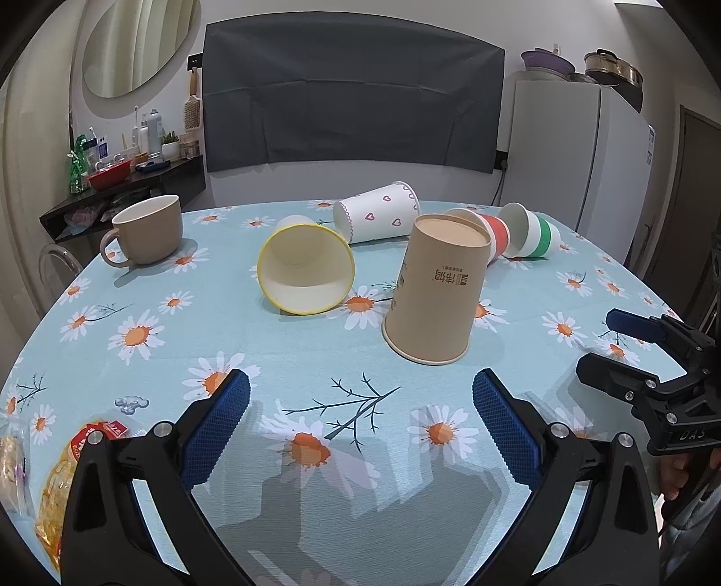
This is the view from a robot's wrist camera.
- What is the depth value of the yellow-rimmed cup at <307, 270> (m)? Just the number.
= 0.238
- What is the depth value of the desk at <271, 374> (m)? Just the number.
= 0.170
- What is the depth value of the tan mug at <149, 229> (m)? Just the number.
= 0.247
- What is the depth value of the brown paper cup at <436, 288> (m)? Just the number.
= 0.159
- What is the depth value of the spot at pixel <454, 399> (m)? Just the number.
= 0.161
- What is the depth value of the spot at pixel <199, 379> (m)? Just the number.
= 0.158
